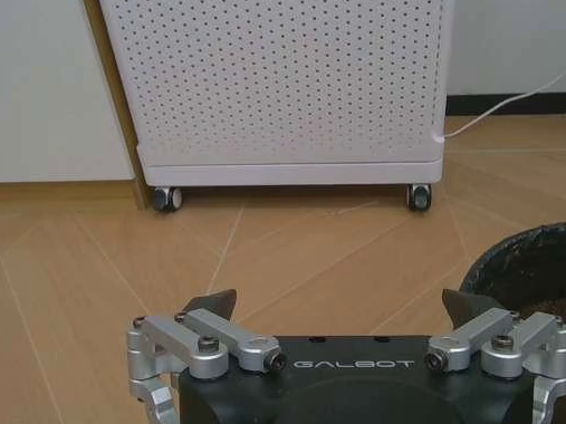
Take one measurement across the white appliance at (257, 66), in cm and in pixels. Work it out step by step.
Physical size ~ 51.6 cm
Opposite edges: (118, 66), (445, 66)
Size in pixels = 445 - 118 = 327 px
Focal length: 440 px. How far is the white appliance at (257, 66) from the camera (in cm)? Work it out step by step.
Depth = focal length * physical size / size in pixels = 440 * 51.6 / 327 = 69.4 cm
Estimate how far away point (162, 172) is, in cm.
79.2
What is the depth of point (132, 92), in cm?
71.8
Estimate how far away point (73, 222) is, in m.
0.812
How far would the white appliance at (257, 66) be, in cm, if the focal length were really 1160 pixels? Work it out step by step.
Depth = focal length * physical size / size in pixels = 1160 * 51.6 / 327 = 183.0 cm
